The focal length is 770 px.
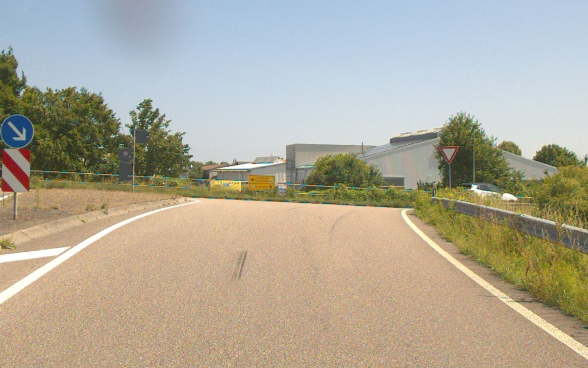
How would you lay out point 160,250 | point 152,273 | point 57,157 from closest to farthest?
point 152,273 → point 160,250 → point 57,157

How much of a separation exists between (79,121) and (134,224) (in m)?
40.1

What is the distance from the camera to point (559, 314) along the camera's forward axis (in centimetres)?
816

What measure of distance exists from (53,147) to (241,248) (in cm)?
4284

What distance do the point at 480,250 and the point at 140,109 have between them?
45.2 meters

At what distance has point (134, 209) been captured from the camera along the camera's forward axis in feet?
65.5

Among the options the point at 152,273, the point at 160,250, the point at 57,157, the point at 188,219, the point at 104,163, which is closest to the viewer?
the point at 152,273

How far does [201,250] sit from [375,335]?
5.61m

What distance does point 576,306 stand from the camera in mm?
8243

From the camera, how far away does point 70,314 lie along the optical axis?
7.22m

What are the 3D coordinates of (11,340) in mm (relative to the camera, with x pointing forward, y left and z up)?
(6217, 2292, -1212)

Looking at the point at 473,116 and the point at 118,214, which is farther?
the point at 473,116

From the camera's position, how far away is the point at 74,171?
52.9 meters

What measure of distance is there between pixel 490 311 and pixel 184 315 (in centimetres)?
319

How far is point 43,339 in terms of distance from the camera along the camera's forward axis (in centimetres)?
629

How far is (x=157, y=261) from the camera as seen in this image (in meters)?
10.6

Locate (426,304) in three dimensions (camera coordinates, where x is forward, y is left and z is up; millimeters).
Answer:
(8328, -1424, -1232)

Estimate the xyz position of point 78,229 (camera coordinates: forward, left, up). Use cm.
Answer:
(1390, 393, -79)

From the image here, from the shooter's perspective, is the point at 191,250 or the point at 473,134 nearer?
the point at 191,250

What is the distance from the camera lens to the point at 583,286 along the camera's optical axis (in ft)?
27.9

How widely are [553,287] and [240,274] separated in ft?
12.4

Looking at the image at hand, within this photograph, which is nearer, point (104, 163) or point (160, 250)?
point (160, 250)

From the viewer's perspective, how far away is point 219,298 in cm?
814
